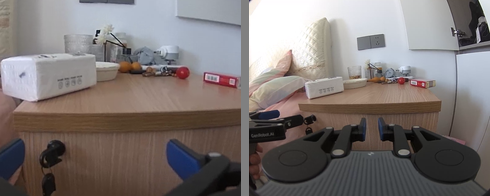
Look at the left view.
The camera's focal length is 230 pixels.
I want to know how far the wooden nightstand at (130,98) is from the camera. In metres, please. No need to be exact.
0.33 metres
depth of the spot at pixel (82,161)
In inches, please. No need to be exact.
11 inches
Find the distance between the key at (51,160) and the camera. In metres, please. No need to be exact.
0.25 metres
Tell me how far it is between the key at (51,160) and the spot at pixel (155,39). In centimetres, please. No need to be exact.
57 centimetres
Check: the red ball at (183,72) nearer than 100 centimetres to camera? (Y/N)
Y
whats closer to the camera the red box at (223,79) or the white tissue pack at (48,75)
the white tissue pack
